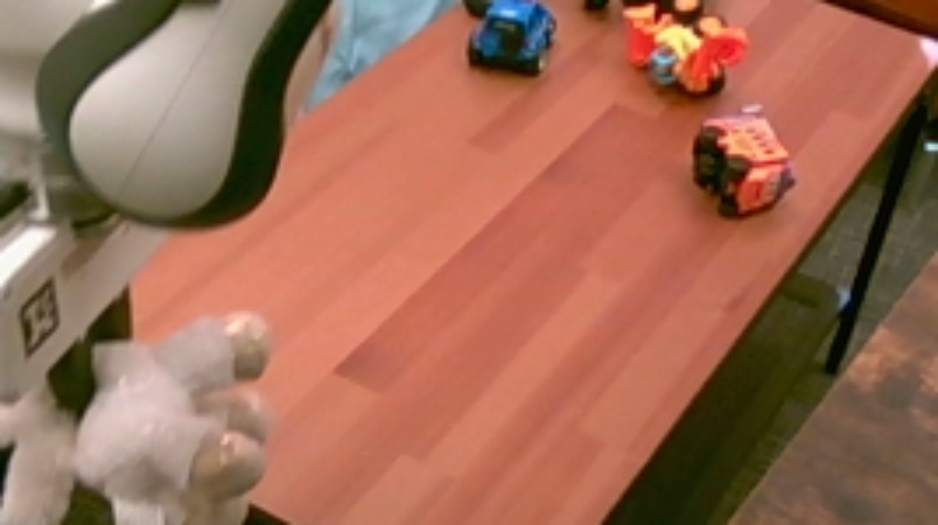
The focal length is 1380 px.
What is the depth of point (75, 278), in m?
0.698
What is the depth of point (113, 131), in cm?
53.4
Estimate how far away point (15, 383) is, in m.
0.672
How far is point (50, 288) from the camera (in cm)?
68.3
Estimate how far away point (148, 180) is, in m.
0.546
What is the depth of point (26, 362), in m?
0.676
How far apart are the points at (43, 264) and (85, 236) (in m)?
0.041
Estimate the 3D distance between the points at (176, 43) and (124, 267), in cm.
24.5
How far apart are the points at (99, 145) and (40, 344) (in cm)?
17.4
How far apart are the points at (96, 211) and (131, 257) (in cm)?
7.9
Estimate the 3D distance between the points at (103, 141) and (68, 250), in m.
0.159
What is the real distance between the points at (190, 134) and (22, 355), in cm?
19.4
